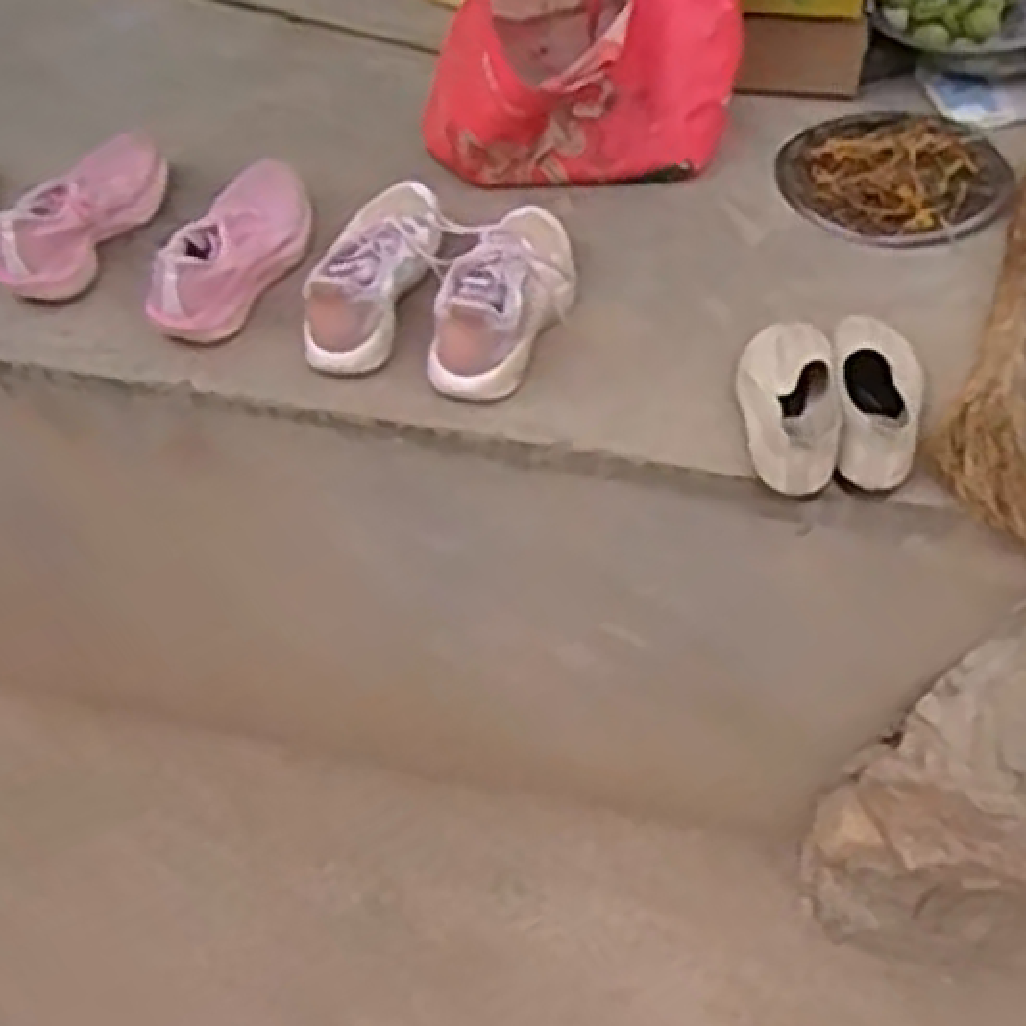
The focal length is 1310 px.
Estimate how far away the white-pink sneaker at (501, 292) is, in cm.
135.1
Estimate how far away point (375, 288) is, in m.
1.330
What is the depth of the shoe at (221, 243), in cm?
136.5
